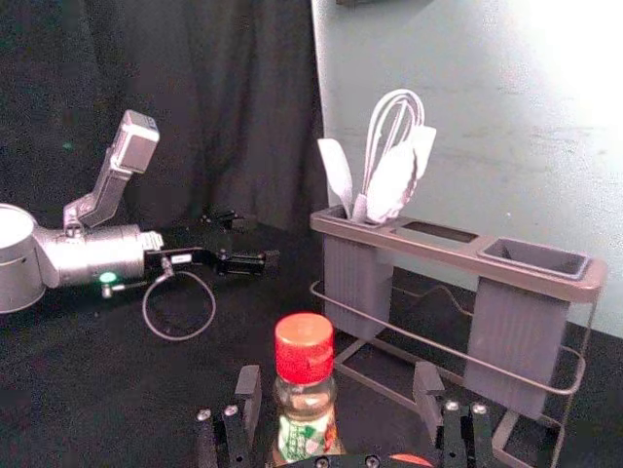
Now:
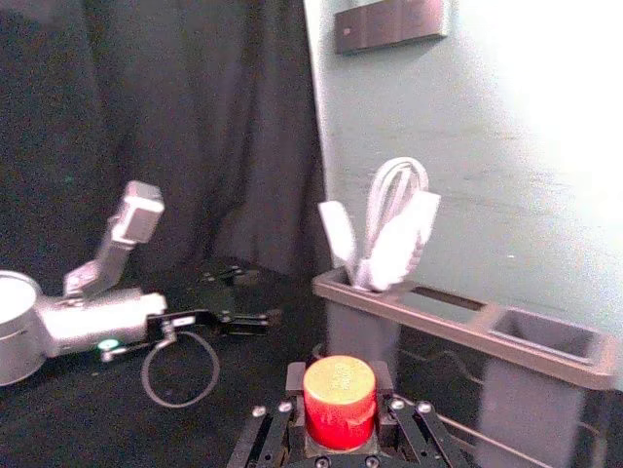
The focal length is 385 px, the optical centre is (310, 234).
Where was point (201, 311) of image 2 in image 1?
[198, 249]
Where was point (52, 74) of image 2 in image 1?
[41, 13]
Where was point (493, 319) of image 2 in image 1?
[484, 245]
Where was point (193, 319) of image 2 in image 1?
[191, 256]
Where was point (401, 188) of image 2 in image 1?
[398, 120]
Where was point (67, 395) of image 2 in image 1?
[68, 331]
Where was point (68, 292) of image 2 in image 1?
[66, 222]
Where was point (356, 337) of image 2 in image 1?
[351, 270]
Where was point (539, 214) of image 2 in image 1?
[538, 171]
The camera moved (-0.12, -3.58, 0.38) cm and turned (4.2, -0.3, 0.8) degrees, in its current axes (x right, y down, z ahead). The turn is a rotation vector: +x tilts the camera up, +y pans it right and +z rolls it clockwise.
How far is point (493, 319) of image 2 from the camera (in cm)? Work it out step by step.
In image 1: (484, 245)
Lens distortion: small
Without the rotation = (484, 245) rotated by (-4.2, 0.3, -0.8) degrees = (488, 271)
Shift in y = 271 - 319 = -48 px
Pixels from centre = 271 - 234 = 37 px
Depth = (focal length * move down - pixels from centre * move ahead) / shift = (385 * (-3.58) - 37 * 0.38) / (-48) = (-1378.3 - 14.06) / (-48) = -1392.36 / (-48) = 29.0 cm
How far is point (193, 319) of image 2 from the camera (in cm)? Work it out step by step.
In image 1: (191, 256)
Lens distortion: small
Without the rotation = (191, 256) rotated by (-4.2, 0.3, -0.8) degrees = (193, 286)
Shift in y = 286 - 319 = -33 px
Pixels from centre = 286 - 234 = 52 px
Depth = (focal length * move down - pixels from centre * move ahead) / shift = (385 * (-3.58) - 52 * 0.38) / (-33) = (-1378.3 - 19.76) / (-33) = -1398.06 / (-33) = 42.4 cm
